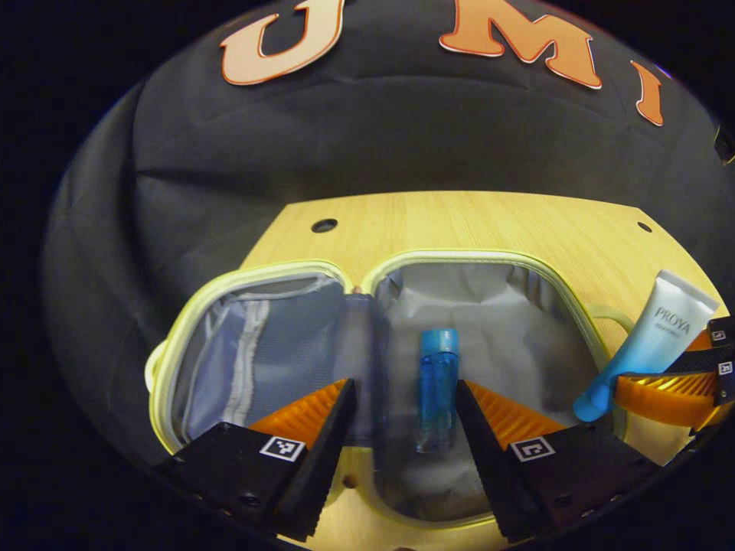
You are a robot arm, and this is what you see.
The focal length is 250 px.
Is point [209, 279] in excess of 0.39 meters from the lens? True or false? true
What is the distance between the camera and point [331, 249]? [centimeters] around 45.3 centimeters
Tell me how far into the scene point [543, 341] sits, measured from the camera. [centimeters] around 20.5 centimeters
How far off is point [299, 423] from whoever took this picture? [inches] around 3.5 inches
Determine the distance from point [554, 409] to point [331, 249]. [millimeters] around 437 millimeters
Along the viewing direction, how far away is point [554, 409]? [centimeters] around 14.5 centimeters
